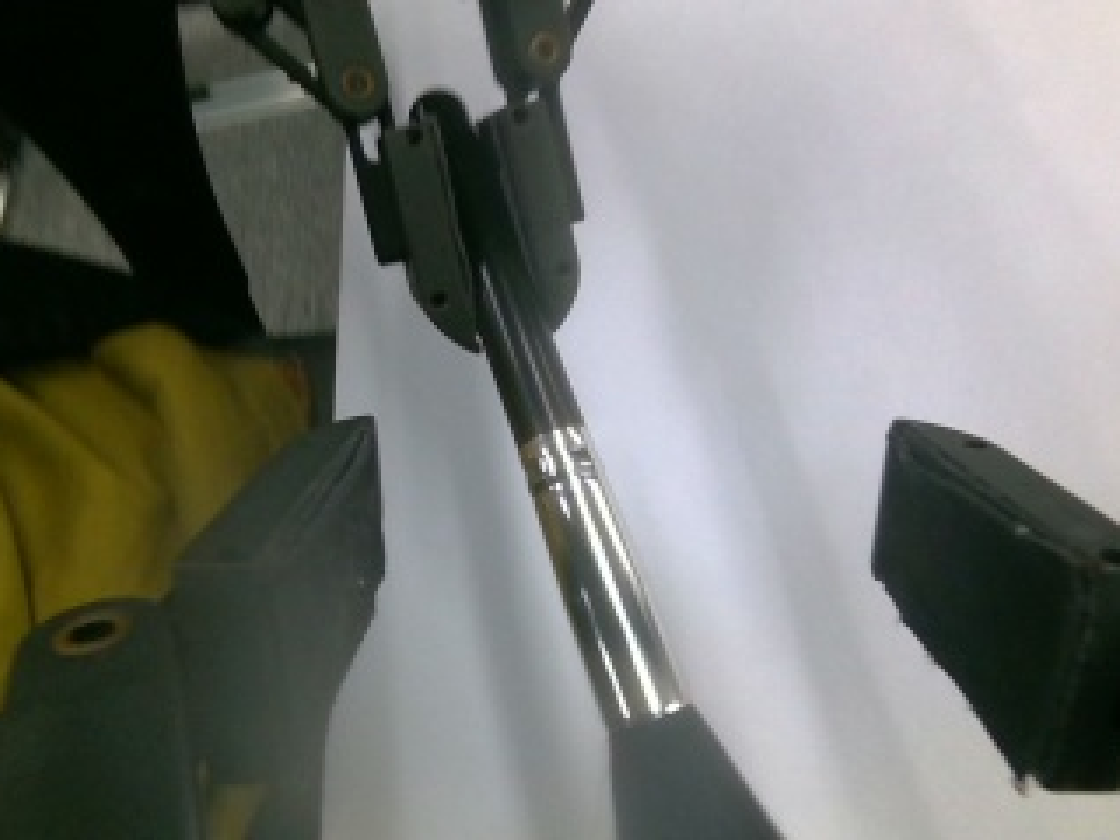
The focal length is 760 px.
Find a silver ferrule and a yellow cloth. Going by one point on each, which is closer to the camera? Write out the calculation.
Silver ferrule: at (631, 673), depth ~ 11.7 cm
Yellow cloth: at (26, 484), depth ~ 28.4 cm
Comparison: 11.7 < 28.4
Closer to the camera: silver ferrule
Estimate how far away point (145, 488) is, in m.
0.299
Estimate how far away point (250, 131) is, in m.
1.312
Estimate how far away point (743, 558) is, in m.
0.206
